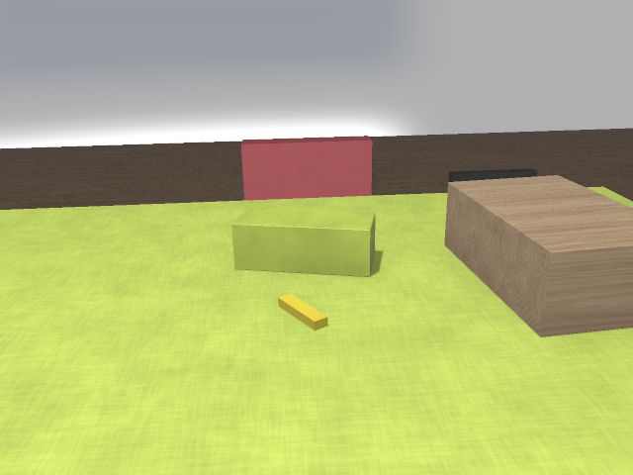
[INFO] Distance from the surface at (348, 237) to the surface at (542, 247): 8.8 inches
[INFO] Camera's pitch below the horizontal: 20 deg
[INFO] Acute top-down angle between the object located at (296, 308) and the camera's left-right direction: 54 deg
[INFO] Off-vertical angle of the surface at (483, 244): 0 deg
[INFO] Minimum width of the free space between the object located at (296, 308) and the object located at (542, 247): 7.7 inches
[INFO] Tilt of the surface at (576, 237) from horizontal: 0 deg
